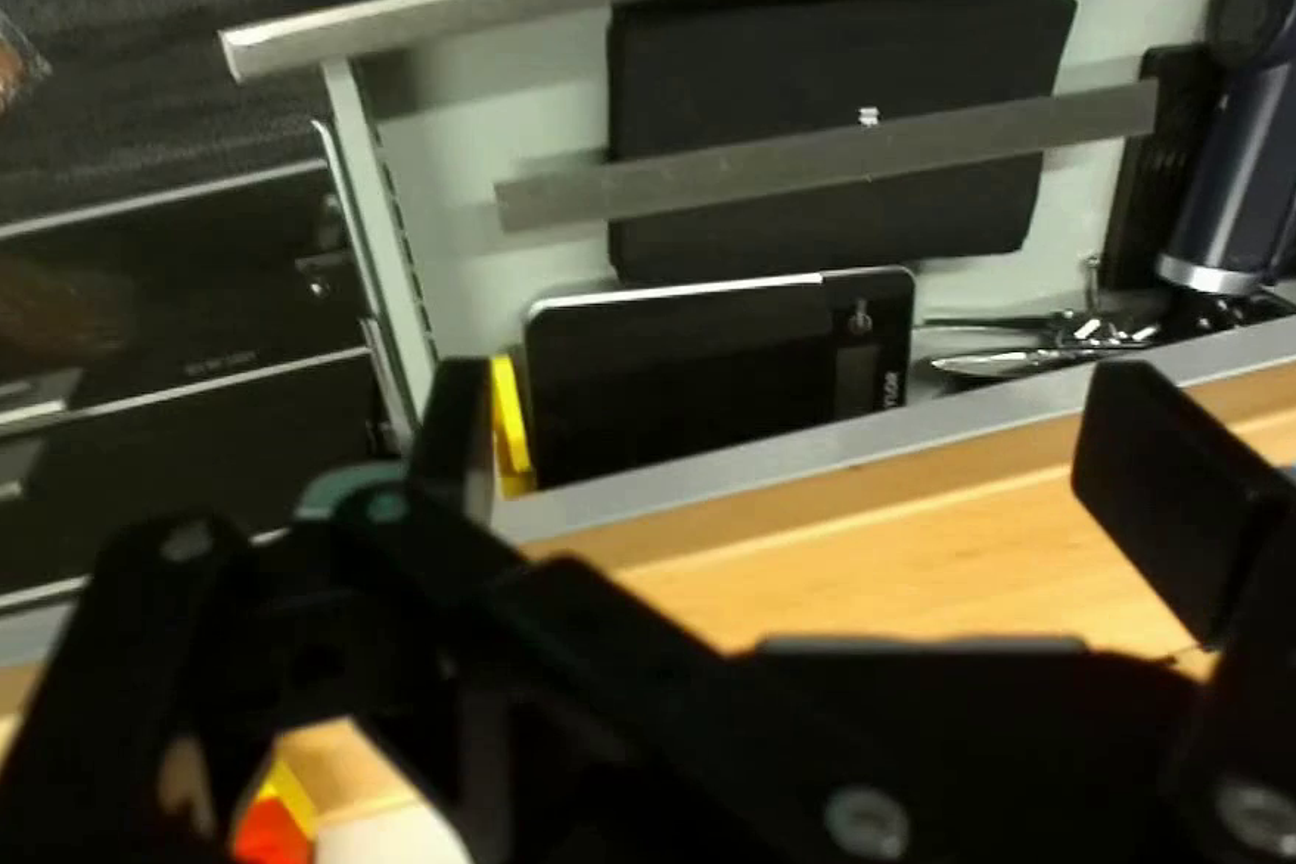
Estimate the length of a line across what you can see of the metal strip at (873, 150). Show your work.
True span ≈ 31.5 cm
Opposite edges: (498, 210), (1153, 106)
Apparent span = sqrt((1153 - 498)^2 + (210 - 106)^2) = 663 px
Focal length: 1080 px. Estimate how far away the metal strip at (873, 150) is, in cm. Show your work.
Distance = focal length * true span / apparent span = 1080 * 31.5 / 663 = 51.3 cm
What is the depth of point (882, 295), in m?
0.537
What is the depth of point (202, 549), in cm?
10.4
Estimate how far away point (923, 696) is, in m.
0.089
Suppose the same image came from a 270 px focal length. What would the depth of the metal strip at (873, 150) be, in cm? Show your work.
Distance = focal length * true span / apparent span = 270 * 31.5 / 663 = 12.8 cm
